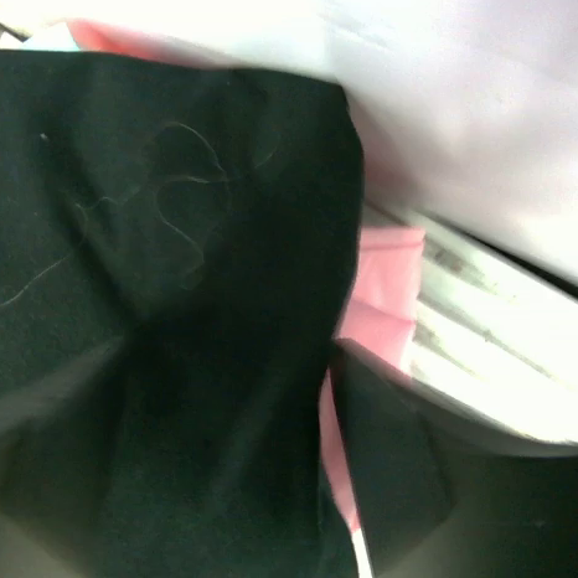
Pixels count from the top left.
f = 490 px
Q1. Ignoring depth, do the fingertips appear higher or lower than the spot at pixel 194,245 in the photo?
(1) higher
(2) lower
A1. 2

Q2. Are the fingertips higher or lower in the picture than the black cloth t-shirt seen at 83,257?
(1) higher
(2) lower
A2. 2

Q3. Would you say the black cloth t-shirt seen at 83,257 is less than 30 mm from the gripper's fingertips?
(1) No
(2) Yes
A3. 1

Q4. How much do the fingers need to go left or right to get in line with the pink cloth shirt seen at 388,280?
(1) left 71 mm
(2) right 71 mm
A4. 2

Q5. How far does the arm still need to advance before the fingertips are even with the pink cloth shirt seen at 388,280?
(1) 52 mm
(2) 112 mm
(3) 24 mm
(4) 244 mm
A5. 1

